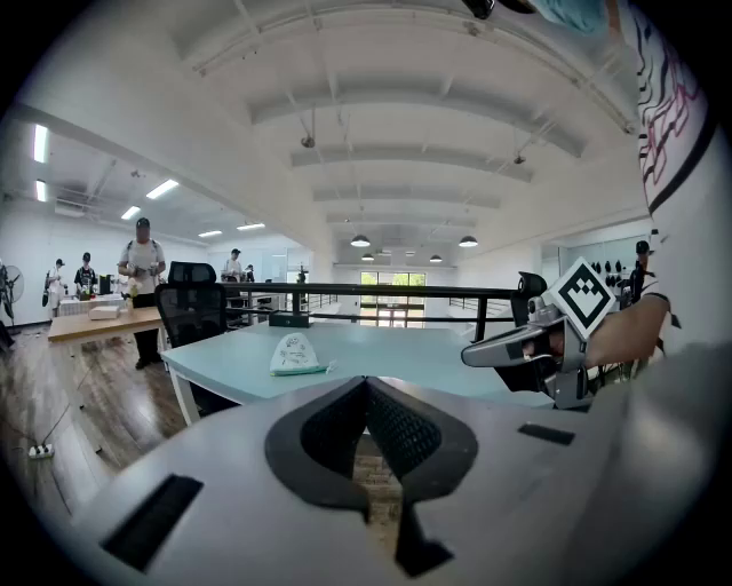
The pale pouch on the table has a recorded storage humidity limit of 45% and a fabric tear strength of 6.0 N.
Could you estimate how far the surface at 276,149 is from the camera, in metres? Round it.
That's 2.7 m.

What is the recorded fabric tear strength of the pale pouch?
The recorded fabric tear strength of the pale pouch is 6.0 N.

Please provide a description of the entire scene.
The scene is a spacious, bright room with a white arched ceiling, hanging lamps and wood-look flooring, viewed through a fisheye lens. Dark gripper jaws occupy the foreground, and beyond them a pale pouch rests on a light blue table beside a black railing. Several people stand in the background on the left, while an arm with a handheld device bearing a patterned marker appears on the right.

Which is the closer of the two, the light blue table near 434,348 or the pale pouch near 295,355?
the pale pouch

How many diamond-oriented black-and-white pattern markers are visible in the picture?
There is one such marker visible.

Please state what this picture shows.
The picture shows a wide-angle view from a gripper facing a table in a large white room, with several people in the background.

